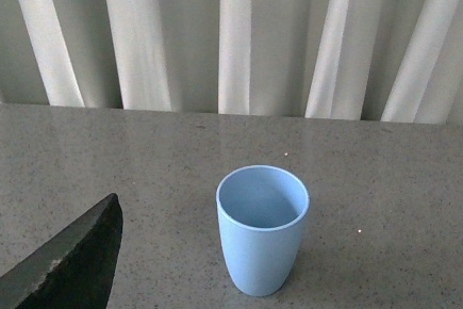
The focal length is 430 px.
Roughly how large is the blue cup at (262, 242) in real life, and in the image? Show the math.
True size ≈ 12.0 cm
Opposite edges: (262, 165), (262, 296)
Size in pixels = 296 − 165 = 131 px
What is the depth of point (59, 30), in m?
0.59
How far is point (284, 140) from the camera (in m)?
0.61
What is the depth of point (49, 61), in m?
0.64
